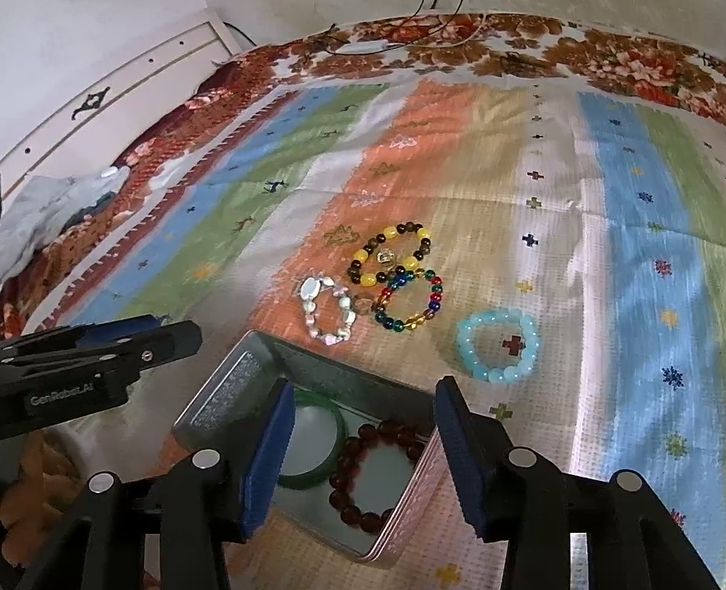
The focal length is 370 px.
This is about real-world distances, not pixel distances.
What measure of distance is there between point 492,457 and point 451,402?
0.02 m

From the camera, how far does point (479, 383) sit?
250mm

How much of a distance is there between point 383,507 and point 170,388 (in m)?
0.21

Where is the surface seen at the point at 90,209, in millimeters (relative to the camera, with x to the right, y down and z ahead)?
(-569, -181, 605)

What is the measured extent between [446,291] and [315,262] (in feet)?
0.45

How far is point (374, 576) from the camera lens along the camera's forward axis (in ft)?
0.56

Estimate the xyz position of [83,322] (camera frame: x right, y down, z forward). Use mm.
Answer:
(-370, 34, 386)

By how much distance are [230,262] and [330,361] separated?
0.784 feet

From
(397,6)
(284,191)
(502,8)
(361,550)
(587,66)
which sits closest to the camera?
(361,550)

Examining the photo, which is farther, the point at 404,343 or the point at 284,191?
the point at 284,191

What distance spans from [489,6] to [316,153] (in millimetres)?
763

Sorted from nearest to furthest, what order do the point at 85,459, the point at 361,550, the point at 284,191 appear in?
1. the point at 361,550
2. the point at 85,459
3. the point at 284,191

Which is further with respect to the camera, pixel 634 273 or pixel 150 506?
pixel 634 273

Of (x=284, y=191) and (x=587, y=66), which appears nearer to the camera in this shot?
(x=284, y=191)

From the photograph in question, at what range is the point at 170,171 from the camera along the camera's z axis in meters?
0.65

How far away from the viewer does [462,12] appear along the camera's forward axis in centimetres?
80.3

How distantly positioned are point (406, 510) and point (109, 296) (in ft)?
1.51

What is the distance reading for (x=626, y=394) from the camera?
0.21 m

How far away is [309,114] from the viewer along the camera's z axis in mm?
654

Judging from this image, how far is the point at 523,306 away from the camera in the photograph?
28.5 centimetres

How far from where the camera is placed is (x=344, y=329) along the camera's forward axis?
30.2 cm

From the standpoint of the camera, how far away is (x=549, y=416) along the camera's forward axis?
0.21 meters

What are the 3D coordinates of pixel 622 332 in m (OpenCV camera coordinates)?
(0.209, 0.030, 0.244)
